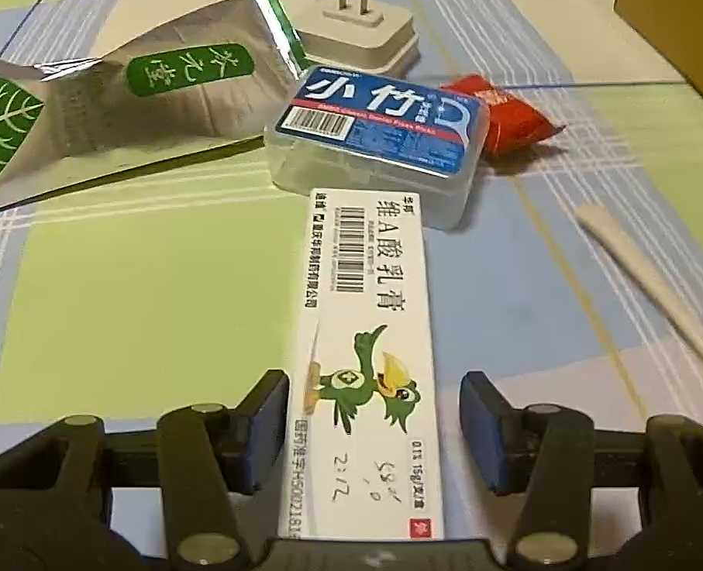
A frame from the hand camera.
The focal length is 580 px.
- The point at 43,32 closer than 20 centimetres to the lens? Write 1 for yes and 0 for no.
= 0
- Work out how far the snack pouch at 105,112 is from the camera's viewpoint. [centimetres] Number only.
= 22.5
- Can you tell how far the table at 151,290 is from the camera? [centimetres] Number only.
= 20.4
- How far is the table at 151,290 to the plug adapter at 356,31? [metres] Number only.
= 0.168
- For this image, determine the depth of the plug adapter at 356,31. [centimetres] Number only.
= 27.5
